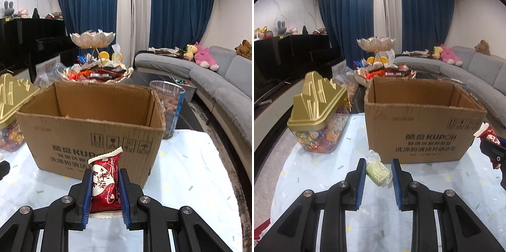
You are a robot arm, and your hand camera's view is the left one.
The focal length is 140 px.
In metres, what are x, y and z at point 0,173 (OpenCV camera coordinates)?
(-0.138, 0.052, 0.104)

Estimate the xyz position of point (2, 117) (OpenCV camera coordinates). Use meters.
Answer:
(-0.292, -0.026, 0.242)

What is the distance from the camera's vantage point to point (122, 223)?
0.652 feet

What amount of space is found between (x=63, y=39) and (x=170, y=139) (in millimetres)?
2246

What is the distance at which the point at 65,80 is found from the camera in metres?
0.445

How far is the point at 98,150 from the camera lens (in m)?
0.199

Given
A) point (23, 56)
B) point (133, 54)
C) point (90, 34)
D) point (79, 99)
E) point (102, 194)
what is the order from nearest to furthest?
point (102, 194) < point (79, 99) < point (90, 34) < point (23, 56) < point (133, 54)

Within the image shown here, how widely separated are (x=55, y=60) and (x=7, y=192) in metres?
0.572

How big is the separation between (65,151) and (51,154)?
0.037m

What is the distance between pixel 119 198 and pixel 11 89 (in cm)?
38.0

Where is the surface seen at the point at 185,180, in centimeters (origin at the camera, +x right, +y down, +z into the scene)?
(13.8, 11.8, 28.4)

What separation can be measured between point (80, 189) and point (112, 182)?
0.088 ft

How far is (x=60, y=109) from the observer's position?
332 mm

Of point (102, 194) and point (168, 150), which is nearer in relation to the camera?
point (102, 194)

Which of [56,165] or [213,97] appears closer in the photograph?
[56,165]

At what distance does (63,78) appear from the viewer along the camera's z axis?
0.445 metres

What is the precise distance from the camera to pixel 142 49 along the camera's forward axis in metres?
2.311

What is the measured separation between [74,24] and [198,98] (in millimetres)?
2423

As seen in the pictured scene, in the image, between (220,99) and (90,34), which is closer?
(90,34)

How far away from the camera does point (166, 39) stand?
7.100ft

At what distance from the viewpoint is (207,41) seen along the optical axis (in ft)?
6.810

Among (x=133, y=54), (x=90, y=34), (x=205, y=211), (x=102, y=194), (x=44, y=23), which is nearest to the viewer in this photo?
(x=102, y=194)

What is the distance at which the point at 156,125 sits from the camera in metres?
0.226
